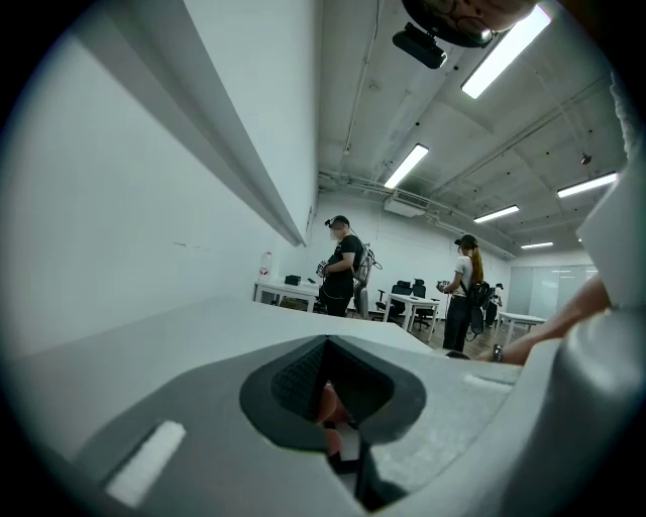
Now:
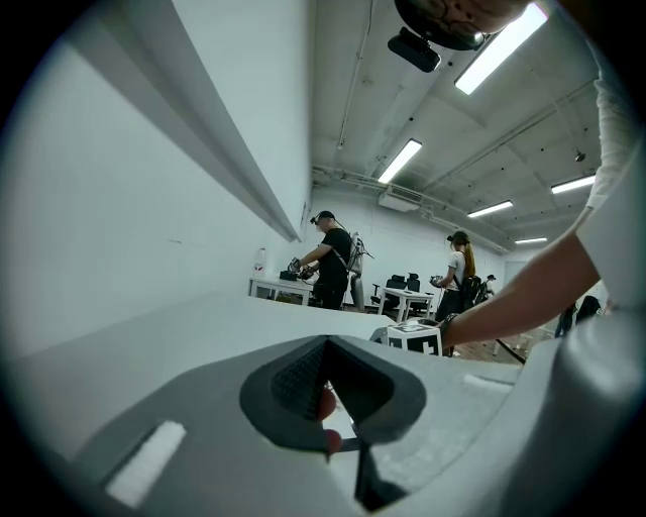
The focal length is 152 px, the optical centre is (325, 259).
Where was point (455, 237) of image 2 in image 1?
[463, 241]
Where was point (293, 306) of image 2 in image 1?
[297, 312]
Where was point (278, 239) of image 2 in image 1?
[283, 244]
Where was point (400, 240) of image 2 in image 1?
[405, 246]
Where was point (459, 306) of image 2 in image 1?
[467, 313]
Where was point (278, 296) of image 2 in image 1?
[282, 301]
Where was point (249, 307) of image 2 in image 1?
[253, 311]
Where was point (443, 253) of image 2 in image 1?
[449, 259]
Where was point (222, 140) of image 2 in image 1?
[230, 142]
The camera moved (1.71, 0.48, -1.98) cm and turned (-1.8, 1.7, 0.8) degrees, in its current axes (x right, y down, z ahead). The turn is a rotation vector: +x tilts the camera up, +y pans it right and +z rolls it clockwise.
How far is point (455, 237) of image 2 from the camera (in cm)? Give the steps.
Same point in image 1: (463, 241)
Lens distortion: too large to triangulate
Depth by eye ≈ 146.5 cm
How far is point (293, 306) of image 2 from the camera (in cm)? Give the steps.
Same point in image 1: (297, 312)
Lens distortion: small
Without the rotation = (297, 312) rotated by (1.8, -1.7, -0.8) degrees = (293, 307)
Parallax in y = 307 - 306 = 1 px, too small to triangulate
Depth by eye ≈ 80.0 cm
